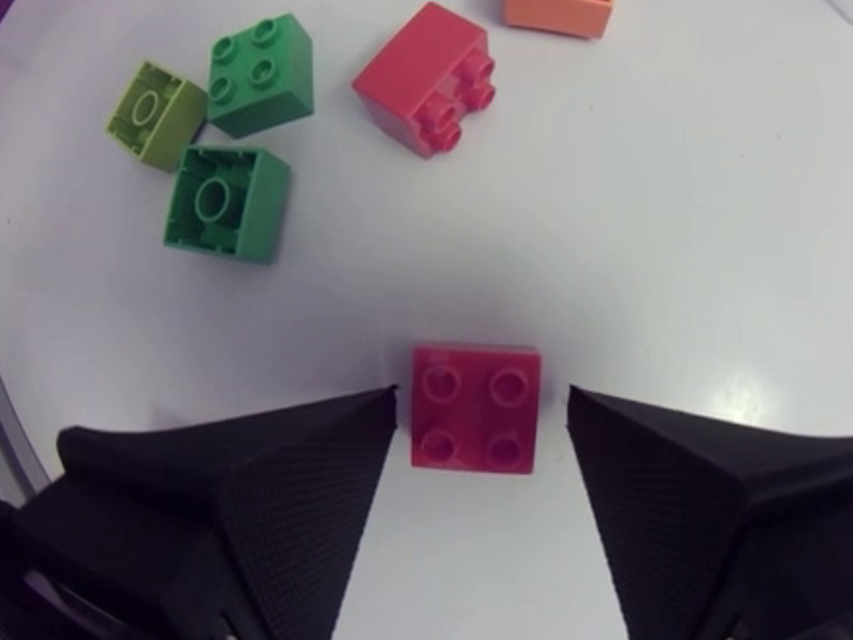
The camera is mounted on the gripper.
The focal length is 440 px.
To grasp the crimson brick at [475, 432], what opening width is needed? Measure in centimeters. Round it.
approximately 3 centimeters
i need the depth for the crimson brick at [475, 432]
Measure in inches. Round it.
approximately 4 inches
